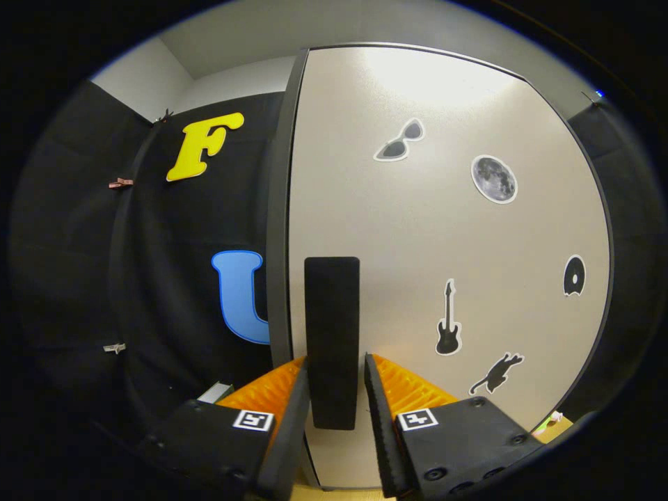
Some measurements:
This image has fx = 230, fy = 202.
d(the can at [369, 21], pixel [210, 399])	No can visible.
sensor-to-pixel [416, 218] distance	15.1 cm.
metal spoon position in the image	No metal spoon visible.
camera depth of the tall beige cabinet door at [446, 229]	14.8 cm.
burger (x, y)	Burger not found.
